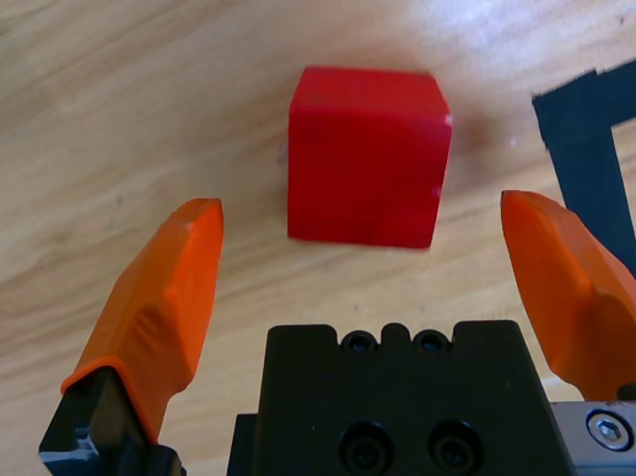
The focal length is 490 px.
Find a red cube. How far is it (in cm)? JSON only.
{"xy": [366, 156], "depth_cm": 12.1}
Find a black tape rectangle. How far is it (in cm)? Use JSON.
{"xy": [597, 165], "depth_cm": 16.2}
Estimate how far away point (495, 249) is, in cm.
18.1
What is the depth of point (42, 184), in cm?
17.9
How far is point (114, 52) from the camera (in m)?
0.153
